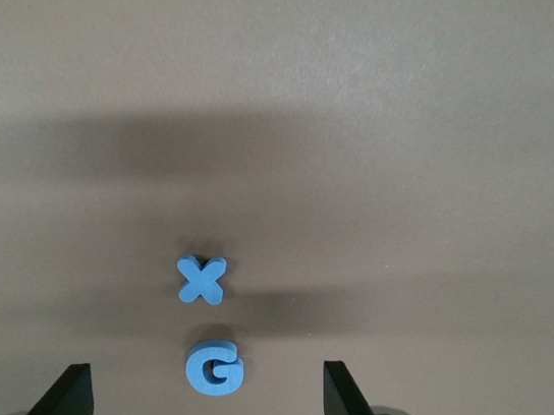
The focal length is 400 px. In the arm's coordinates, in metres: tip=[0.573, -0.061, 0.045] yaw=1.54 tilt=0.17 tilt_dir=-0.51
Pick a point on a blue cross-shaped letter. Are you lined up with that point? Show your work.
Blue cross-shaped letter: pixel (203, 285)
Spot straight below the gripper: (219, 313)
Offset right in the picture ≈ -0.008 m
Offset up in the picture ≈ 0.020 m
Picture right, in the arm's axes = (cos(yaw), sin(yaw)) = (cos(1.54), sin(1.54)) = (0.031, 1.000)
Picture up, in the arm's axes = (-sin(yaw), cos(yaw)) = (-1.000, 0.031)
Move = offset right * picture right + offset up * picture up = -0.008 * (0.031, 1.000) + 0.020 * (-1.000, 0.031) = (-0.020, -0.007) m
New position = tip + move = (0.573, -0.061) + (-0.020, -0.007) = (0.553, -0.068) m
Length of the move = sqrt((-0.020)^2 + (-0.007)^2) = 0.021 m
Lined up (within 0.02 m)? 0.021 >= 0.02, so no
